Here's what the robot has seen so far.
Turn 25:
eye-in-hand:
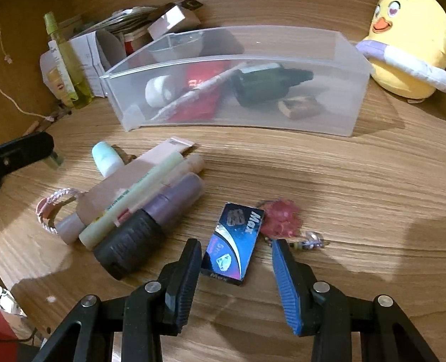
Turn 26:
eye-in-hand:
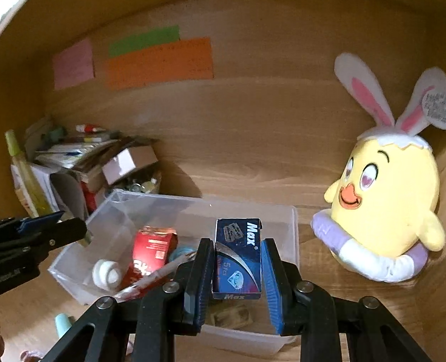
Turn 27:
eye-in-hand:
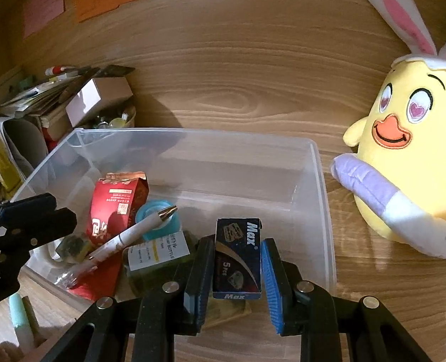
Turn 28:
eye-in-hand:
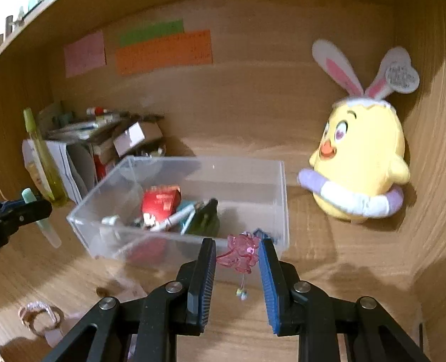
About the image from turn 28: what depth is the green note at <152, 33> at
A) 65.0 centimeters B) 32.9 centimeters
B)
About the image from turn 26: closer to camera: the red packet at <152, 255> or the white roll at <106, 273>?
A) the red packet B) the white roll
B)
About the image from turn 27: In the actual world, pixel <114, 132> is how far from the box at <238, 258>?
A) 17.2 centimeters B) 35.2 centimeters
A)
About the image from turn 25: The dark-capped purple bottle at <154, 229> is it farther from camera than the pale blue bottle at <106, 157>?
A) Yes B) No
B)
